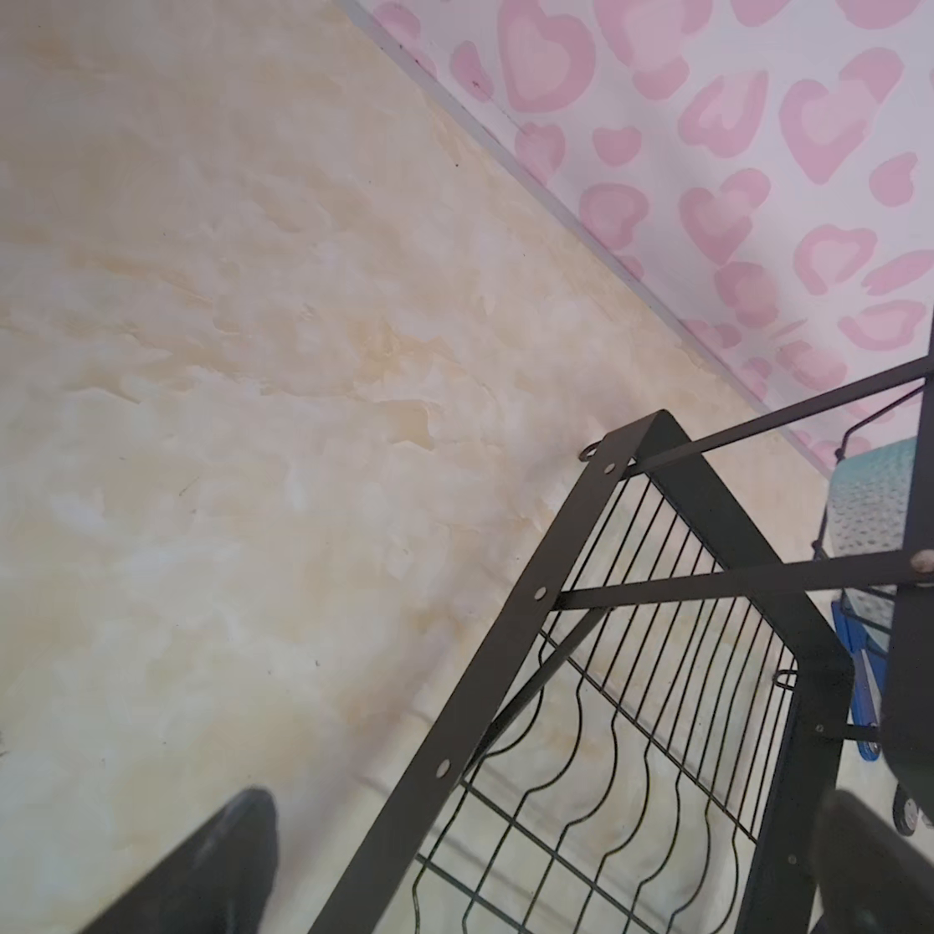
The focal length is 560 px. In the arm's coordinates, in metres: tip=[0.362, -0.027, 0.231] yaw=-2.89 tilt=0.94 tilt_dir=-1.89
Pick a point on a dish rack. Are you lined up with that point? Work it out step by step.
Dish rack: at (602, 887)
Where the gripper would land, going straight down: (252, 730)
Gap right in the image ≈ 0.211 m
Gap up in the image ≈ -0.096 m
Image right, in the arm's axes = (cos(yaw), sin(yaw)) = (cos(-2.89), sin(-2.89)) = (-0.969, -0.249)
Image up, in the arm's axes = (-sin(yaw), cos(yaw)) = (0.249, -0.969)
Move = gap right · image right + gap up · image up = 0.211 · (-0.969, -0.249) + (-0.096) · (0.249, -0.969) = (-0.228, 0.040) m
Target = tip + move = (0.362, -0.027) + (-0.228, 0.040) = (0.134, 0.013) m
Distance to move = √((-0.228)² + 0.040²) = 0.231 m
Lined up (within 0.02 m)? 0.231 ≥ 0.02, so no
